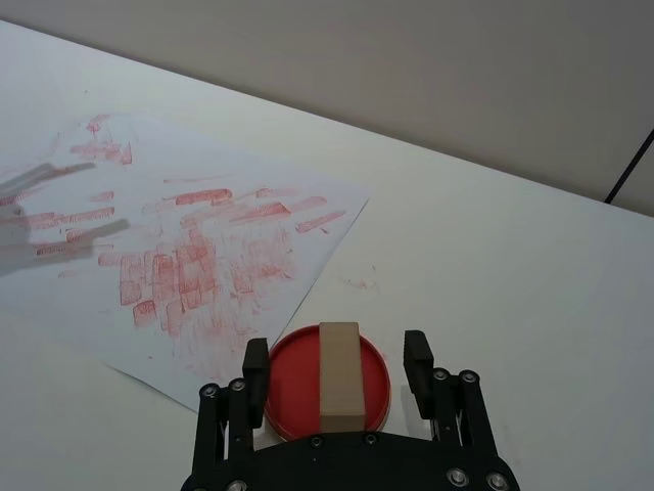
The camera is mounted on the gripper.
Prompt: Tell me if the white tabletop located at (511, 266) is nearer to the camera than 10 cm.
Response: No.

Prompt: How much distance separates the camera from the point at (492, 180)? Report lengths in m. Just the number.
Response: 0.343

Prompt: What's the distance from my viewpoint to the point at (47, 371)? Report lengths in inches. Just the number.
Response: 8.0

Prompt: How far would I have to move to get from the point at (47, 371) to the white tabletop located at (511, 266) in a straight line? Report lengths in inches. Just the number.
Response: 11.1

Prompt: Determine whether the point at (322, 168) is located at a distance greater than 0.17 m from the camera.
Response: Yes.

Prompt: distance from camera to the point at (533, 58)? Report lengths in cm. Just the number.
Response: 31.6

